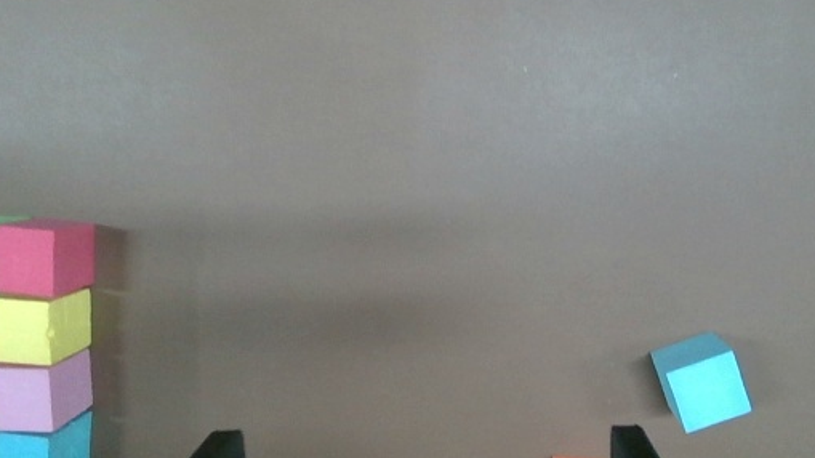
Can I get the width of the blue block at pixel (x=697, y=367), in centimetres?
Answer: 6.8 centimetres
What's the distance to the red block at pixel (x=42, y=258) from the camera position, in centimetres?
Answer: 54.3 centimetres
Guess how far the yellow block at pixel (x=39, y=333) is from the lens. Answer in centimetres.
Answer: 55.0 centimetres
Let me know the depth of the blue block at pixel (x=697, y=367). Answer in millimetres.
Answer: 542 millimetres
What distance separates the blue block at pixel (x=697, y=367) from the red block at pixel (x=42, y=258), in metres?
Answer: 0.585 metres
